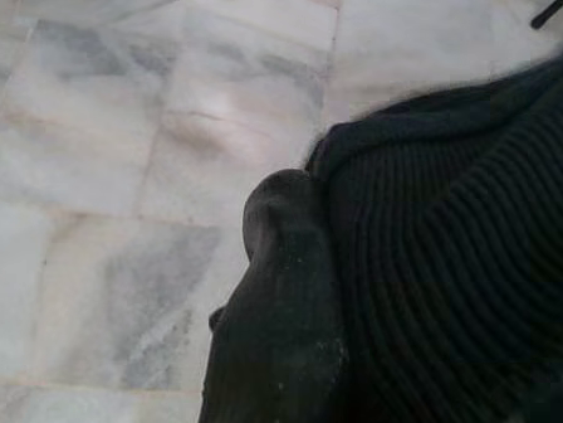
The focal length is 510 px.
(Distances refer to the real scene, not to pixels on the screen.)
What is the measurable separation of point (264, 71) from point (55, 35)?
0.374 meters

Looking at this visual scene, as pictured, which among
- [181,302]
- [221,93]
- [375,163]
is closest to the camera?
[375,163]

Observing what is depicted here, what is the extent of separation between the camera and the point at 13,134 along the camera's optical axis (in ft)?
2.653

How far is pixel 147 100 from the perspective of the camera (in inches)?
33.72

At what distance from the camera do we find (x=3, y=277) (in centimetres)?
72.9

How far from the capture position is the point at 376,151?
0.263ft

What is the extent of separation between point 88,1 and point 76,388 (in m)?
0.667

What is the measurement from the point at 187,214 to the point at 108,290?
0.158m

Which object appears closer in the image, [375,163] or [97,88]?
[375,163]

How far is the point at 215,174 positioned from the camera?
82.0 centimetres

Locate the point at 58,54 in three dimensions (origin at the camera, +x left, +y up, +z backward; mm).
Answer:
(386, 271, -870)

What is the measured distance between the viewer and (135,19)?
0.914 m

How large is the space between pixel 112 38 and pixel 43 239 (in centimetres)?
38.0

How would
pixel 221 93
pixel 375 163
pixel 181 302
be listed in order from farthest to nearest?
pixel 221 93 → pixel 181 302 → pixel 375 163

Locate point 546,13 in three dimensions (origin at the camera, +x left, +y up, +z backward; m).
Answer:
(-0.540, 0.403, -0.996)

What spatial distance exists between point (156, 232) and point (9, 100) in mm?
340

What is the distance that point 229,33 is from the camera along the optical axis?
92.4 centimetres

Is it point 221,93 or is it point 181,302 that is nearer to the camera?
point 181,302

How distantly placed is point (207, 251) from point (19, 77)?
1.454ft

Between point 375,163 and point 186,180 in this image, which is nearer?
point 375,163

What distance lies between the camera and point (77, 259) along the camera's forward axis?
0.748m

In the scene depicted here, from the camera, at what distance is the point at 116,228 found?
771mm

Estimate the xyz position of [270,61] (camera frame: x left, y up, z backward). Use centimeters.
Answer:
(1.8, 27.3, -91.2)
